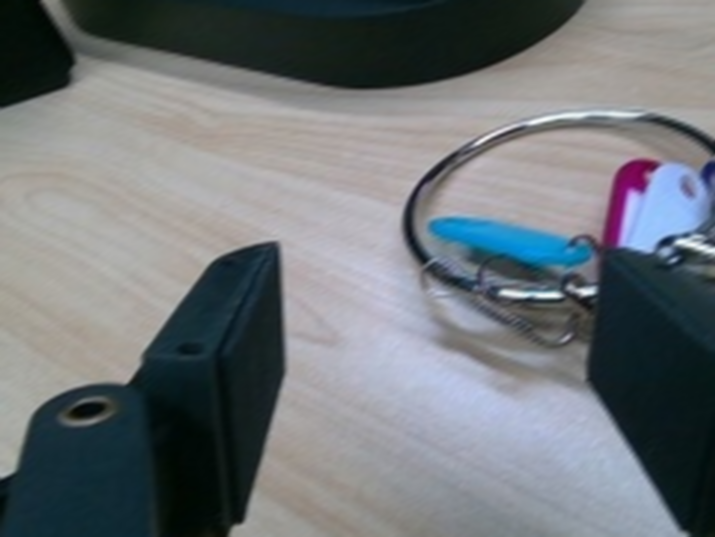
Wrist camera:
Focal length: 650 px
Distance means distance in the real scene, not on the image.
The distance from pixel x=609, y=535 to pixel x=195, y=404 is 9.3 cm.
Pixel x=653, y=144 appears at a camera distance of 19.0 cm.
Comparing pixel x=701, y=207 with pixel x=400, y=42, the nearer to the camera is pixel x=701, y=207.
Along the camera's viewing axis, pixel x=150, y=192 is 23.4 cm out.
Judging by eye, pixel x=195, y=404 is 7.3 cm from the camera.
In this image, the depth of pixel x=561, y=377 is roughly 14.9 cm.
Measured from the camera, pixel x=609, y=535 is 12.5 cm away.
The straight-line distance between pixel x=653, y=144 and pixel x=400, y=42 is 9.1 cm.
